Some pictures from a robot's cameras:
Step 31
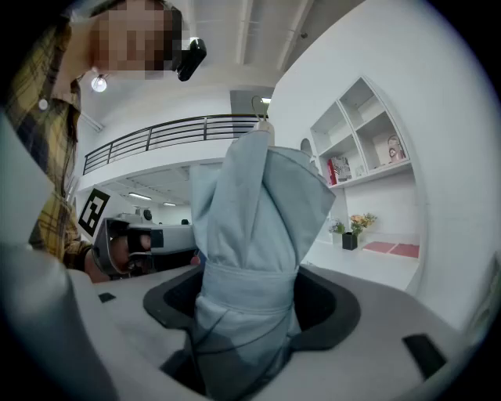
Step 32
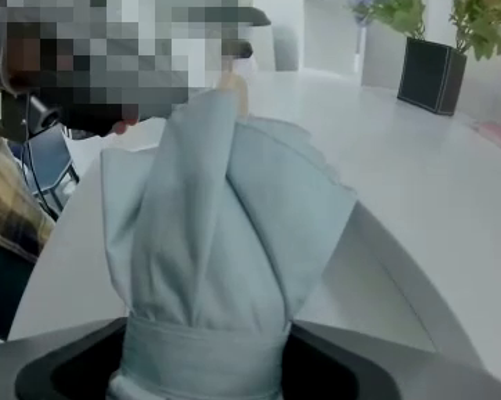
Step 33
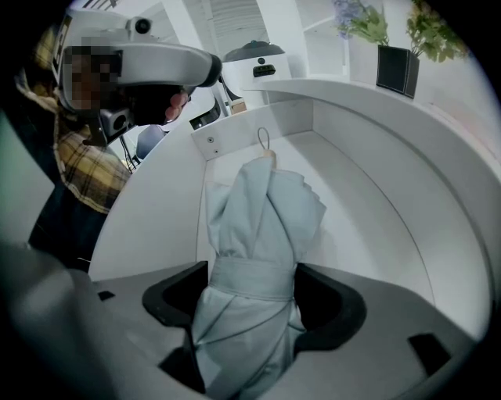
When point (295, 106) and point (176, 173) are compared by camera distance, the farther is point (295, 106).
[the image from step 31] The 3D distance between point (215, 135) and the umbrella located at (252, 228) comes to 3.00 m.
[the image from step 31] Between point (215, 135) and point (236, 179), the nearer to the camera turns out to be point (236, 179).
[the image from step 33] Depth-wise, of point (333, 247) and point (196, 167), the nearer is point (333, 247).
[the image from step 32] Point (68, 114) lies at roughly 0.13 m from the camera.
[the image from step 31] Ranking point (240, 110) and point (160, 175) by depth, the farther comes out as point (240, 110).
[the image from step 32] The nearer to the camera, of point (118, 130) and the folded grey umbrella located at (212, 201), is the folded grey umbrella located at (212, 201).
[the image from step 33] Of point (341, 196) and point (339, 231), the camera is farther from point (341, 196).
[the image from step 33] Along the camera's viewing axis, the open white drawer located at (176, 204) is 0.14 m out.
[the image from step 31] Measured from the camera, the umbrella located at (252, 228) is 0.07 m away.
